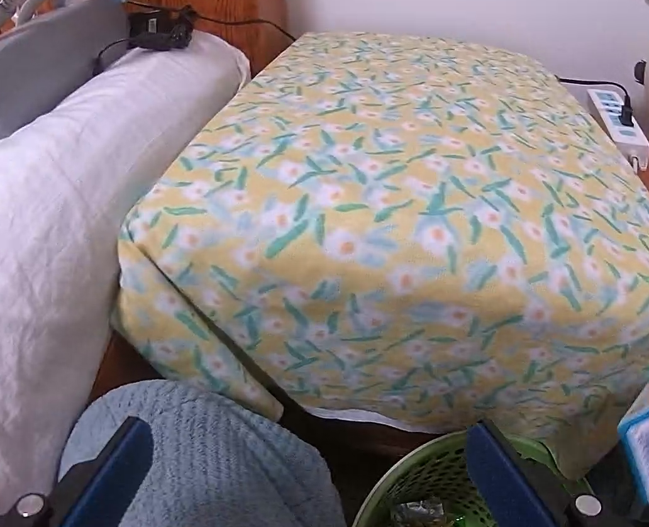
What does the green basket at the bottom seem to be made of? Plastic
Compare the depth of the point at (x=553, y=269) and the point at (x=138, y=377); which is closer to the camera? the point at (x=553, y=269)
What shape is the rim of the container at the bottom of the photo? Round
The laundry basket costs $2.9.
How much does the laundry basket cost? $2.9
What's the straight distance from the point at (x=410, y=213) over to the point at (x=122, y=335)? Answer in cm. Round it. roughly 20 cm
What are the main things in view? Floral cloth, white fabric, power strip, green basket, blue-grey textile, cables
